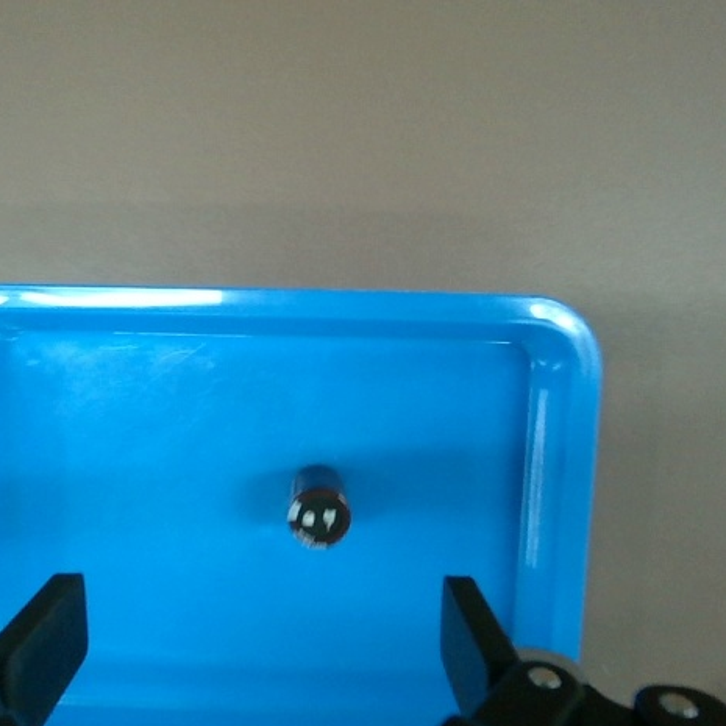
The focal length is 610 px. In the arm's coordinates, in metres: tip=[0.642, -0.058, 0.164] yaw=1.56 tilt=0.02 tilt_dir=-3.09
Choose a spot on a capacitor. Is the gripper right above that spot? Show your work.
Capacitor: at (319, 509)
Going straight down, the gripper lands at: (283, 471)
Error right in the picture ≈ 0.018 m
Error up in the picture ≈ -0.009 m
Picture right, in the arm's axes = (cos(yaw), sin(yaw)) = (cos(1.56), sin(1.56)) = (0.011, 1.000)
Picture up, in the arm's axes = (-sin(yaw), cos(yaw)) = (-1.000, 0.011)
Move = error right * picture right + error up * picture up = 0.018 * (0.011, 1.000) + (-0.009) * (-1.000, 0.011) = (0.009, 0.018) m
Target = tip + move = (0.642, -0.058) + (0.009, 0.018) = (0.651, -0.040) m
Distance to move = sqrt(0.009^2 + 0.018^2) = 0.02012 m
Lined up (within 0.02 m)? 0.02012 >= 0.02, so no
